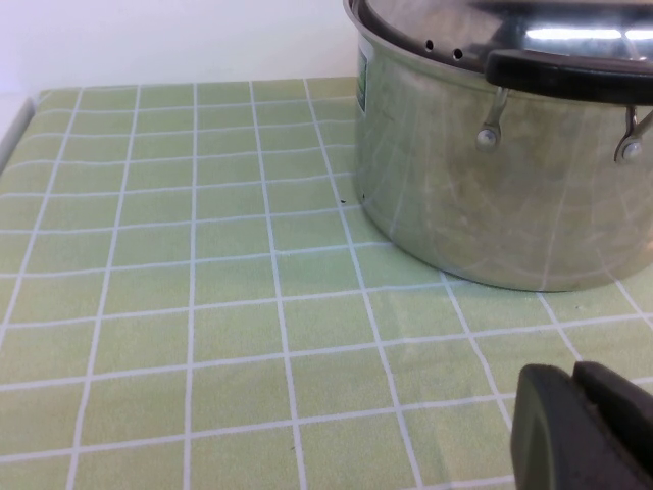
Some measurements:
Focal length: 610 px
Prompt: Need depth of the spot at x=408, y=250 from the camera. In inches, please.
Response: Somewhere near 16.0 in.

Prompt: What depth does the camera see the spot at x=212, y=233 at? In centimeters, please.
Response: That's 43.3 cm.

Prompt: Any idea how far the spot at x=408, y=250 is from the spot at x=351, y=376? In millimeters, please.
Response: Close to 110 mm.

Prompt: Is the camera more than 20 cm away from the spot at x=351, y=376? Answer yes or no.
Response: yes

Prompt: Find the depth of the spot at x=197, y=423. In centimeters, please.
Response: The spot at x=197, y=423 sits about 30.8 cm away.

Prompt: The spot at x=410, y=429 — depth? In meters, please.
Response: Approximately 0.303 m.

